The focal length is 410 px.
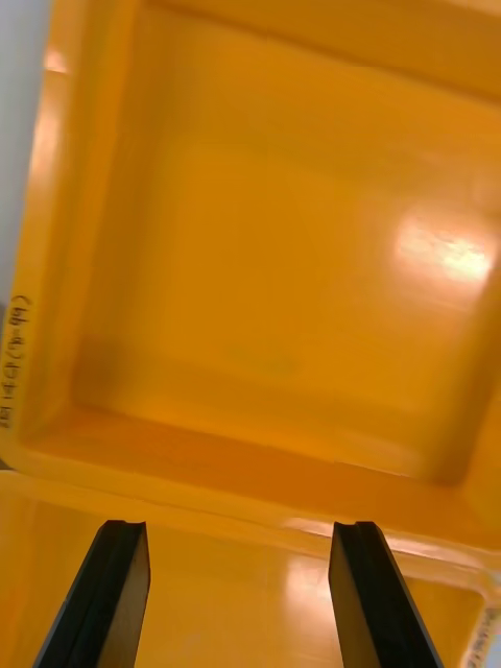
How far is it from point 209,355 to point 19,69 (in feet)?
0.719

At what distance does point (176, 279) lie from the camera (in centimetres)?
28.3

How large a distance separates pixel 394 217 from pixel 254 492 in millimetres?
202

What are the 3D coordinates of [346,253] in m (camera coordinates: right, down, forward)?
(0.072, -0.055, 0.282)

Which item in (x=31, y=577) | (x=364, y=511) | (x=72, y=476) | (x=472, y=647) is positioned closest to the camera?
(x=72, y=476)

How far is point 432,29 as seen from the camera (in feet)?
0.818

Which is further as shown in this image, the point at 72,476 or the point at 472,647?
the point at 472,647

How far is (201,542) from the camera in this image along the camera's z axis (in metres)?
0.322

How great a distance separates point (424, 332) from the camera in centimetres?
29.4

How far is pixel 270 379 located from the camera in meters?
0.298

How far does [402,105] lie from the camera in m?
0.266

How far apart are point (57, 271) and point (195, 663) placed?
1.108ft

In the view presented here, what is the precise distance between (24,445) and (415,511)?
25.2 centimetres

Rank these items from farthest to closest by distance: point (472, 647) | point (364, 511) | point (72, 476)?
point (472, 647) → point (364, 511) → point (72, 476)

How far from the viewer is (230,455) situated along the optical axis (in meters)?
0.286

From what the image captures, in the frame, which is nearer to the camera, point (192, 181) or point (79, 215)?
point (79, 215)

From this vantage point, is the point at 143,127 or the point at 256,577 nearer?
the point at 143,127

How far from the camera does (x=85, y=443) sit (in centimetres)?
25.6

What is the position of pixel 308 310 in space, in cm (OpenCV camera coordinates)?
(4.7, -1.6, 28.9)

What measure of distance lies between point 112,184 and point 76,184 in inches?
1.72

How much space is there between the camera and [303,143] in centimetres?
26.9

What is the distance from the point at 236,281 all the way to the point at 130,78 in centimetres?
14.4

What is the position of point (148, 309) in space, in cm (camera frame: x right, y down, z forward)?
(-6.5, -1.7, 28.7)
